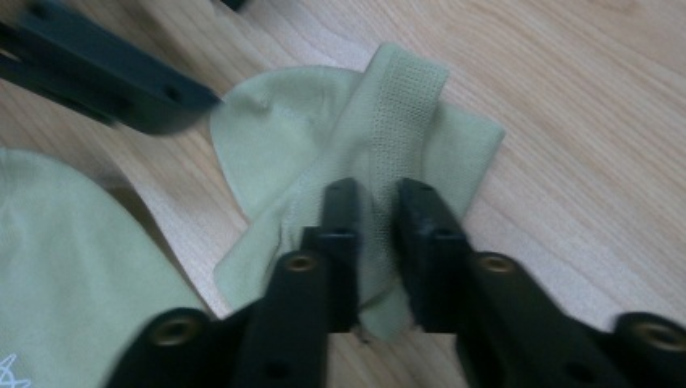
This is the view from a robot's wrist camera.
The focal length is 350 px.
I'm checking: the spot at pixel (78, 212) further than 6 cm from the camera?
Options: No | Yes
Yes
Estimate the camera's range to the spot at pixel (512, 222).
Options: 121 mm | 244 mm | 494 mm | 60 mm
121 mm
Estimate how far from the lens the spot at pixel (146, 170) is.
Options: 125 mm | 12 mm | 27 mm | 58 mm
125 mm
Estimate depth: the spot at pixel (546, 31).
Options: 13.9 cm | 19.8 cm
13.9 cm
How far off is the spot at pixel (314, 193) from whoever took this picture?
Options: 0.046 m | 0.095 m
0.095 m
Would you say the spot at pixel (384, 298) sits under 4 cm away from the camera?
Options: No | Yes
No
